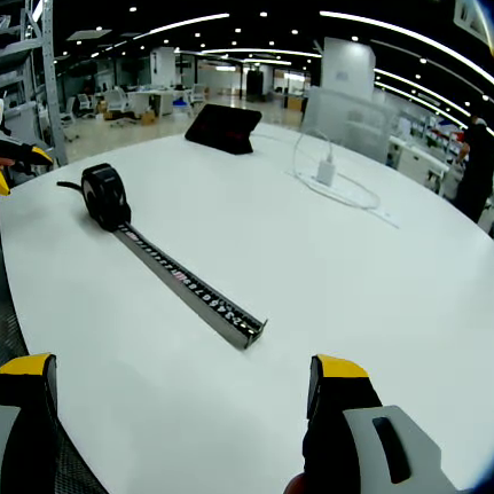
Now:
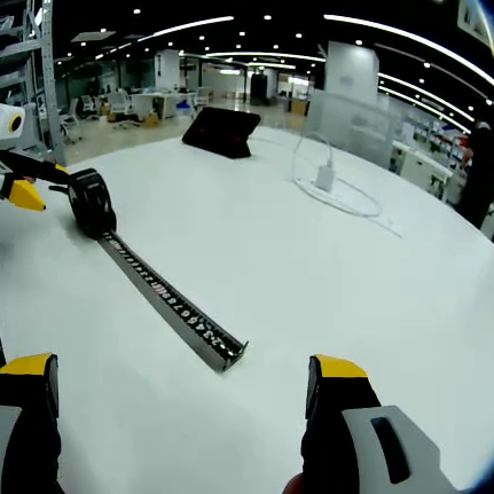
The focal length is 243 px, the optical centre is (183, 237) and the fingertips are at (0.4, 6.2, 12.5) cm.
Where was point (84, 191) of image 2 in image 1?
[100, 185]
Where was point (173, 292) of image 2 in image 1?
[193, 279]
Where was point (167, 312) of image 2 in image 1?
[188, 296]
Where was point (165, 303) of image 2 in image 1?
[186, 288]
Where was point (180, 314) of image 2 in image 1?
[201, 298]
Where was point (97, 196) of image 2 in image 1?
[114, 189]
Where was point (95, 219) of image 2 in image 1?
[110, 212]
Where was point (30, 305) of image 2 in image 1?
[50, 296]
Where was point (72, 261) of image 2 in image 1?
[88, 254]
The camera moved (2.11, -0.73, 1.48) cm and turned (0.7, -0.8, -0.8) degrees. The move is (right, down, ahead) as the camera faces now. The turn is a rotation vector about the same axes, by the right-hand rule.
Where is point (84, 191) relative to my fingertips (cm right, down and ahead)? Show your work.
Match in image 1: (100, 185)
Lens distortion: too large to triangulate
Estimated depth ≈ 28.9 cm
Right of the camera ≈ -12.7 cm
Down from the camera ≈ -5.9 cm
Offset = (right, down, depth) − fingertips = (-12.7, -5.9, 28.9) − (0.4, 6.2, 12.5) = (-13.1, -12.1, 16.4) cm
Between the fingers? no
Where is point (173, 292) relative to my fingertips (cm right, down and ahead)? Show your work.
Match in image 1: (193, 279)
Lens distortion: small
Without the rotation = (193, 279) rotated by (-0.7, 0.8, 0.8) degrees = (196, 282)
Shift in x = 196 − 173 = 23 px
Pixels from centre = 196 − 183 = 13 px
Depth = (focal length × move right − pixels from centre × move ahead) ÷ shift = (243 × 2.11 − 13 × 1.48) ÷ 23 = (512.73 − 19.24) ÷ 23 = 493.49 ÷ 23 = 21.5 cm
Right of the camera = (x − centre x) × depth ÷ focal length = (173 − 183) × 21.5 ÷ 243 = -0.9 cm
Down from the camera = (y − centre y) × depth ÷ focal length = (292 − 237) × 21.5 ÷ 243 = 4.9 cm
Offset = (right, down, depth) − fingertips = (-0.9, 4.9, 21.5) − (0.4, 6.2, 12.5) = (-1.3, -1.3, 9.0) cm
Between the fingers? no
